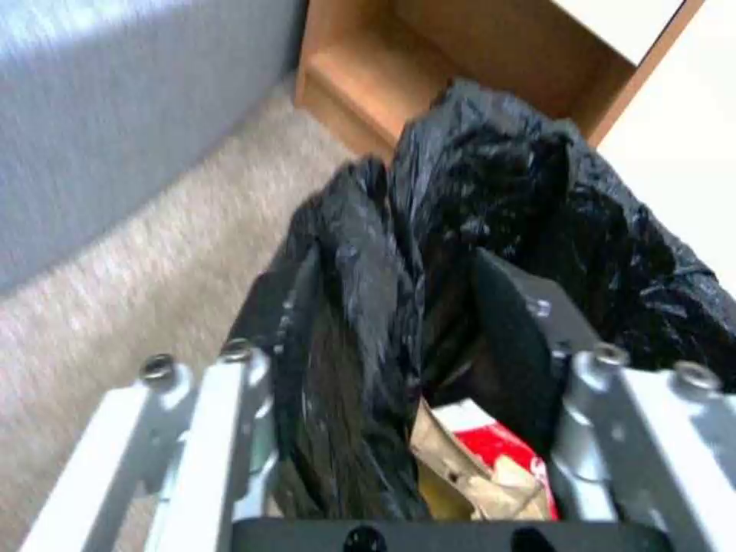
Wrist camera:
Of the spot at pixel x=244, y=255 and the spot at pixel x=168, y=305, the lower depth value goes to the spot at pixel x=168, y=305.
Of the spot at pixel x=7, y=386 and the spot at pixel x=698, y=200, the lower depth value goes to the spot at pixel x=7, y=386.
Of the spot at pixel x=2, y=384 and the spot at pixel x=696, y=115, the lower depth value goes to the spot at pixel x=2, y=384.
